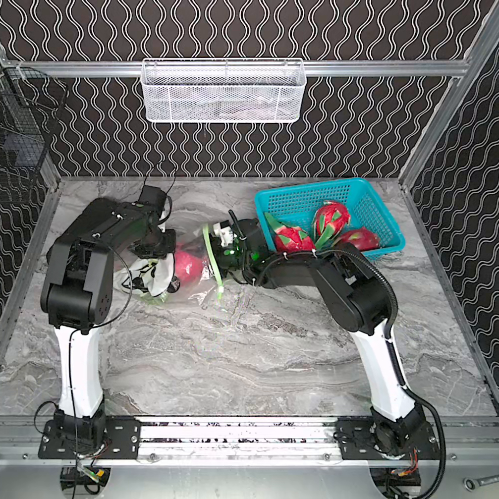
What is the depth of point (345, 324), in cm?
59.5
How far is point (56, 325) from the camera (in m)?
0.57
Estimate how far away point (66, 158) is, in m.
1.22
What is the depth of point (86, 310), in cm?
55.3
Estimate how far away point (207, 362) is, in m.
0.86
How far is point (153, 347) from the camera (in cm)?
88.6
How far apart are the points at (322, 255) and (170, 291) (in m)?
0.41
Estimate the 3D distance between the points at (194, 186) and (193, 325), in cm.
47.8
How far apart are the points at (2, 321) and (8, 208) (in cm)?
30.1
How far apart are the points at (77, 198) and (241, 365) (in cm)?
71.7
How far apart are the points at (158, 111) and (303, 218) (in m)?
0.53
